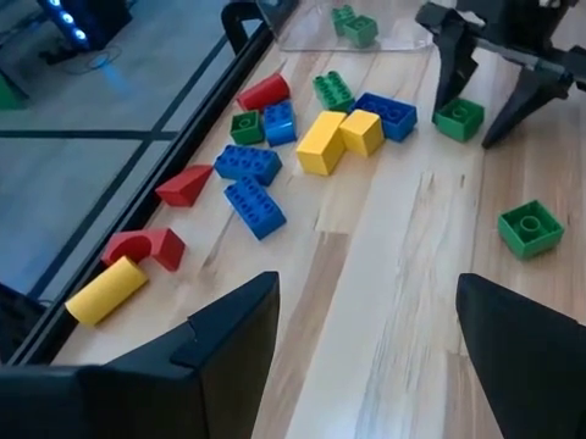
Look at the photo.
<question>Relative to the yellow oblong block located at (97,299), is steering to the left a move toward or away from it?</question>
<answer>toward</answer>
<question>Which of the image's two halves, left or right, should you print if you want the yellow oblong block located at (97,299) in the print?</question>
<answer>left</answer>
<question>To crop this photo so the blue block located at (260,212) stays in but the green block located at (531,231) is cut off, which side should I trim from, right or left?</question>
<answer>right</answer>
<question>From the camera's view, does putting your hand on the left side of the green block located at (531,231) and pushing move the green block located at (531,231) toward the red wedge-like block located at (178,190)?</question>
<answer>no</answer>
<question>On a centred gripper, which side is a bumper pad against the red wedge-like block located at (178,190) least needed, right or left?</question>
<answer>right</answer>
